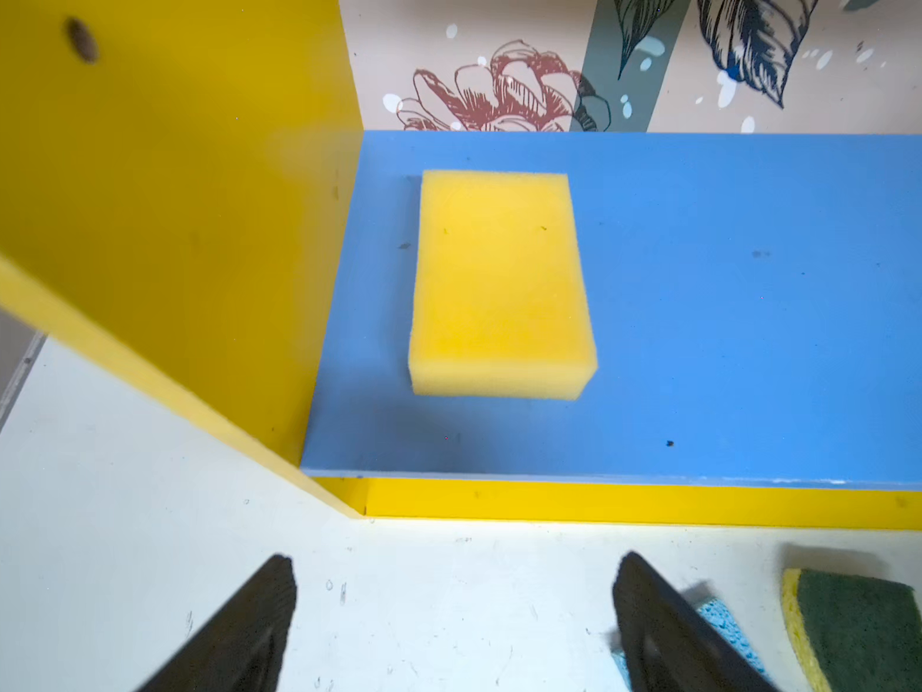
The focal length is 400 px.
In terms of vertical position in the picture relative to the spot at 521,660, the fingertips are further up.
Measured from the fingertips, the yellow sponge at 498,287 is 10 cm away.
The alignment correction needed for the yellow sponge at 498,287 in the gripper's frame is 2 cm right and 3 cm up.
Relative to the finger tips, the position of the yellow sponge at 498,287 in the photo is higher.
